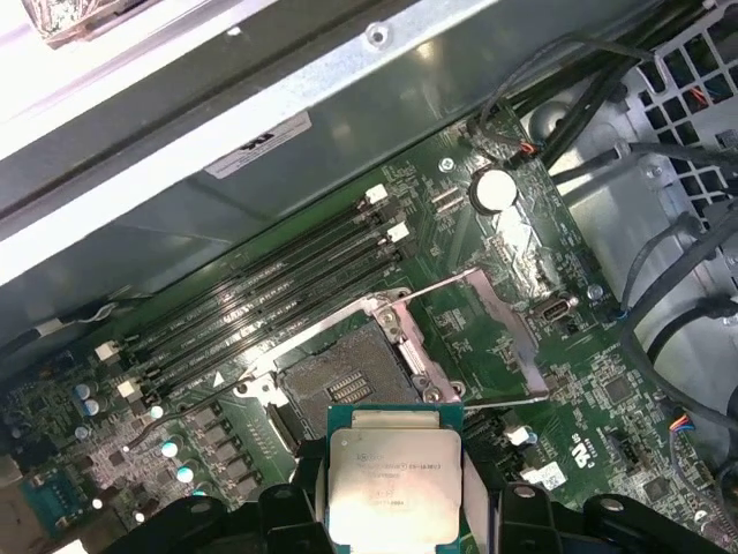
Operator: Calculate the distance from the open socket seen at (347,375) to the spot at pixel (534,383). I need it in centimetres.
Robot: They're about 9.9 cm apart.
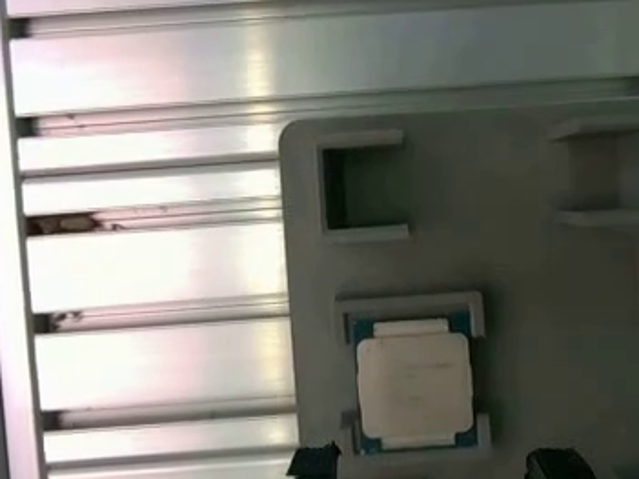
Operator: Calculate the distance from the spot at pixel (443,71) to the cpu seen at (415,387). I need it in centimetres.
Robot: They're about 12.4 cm apart.
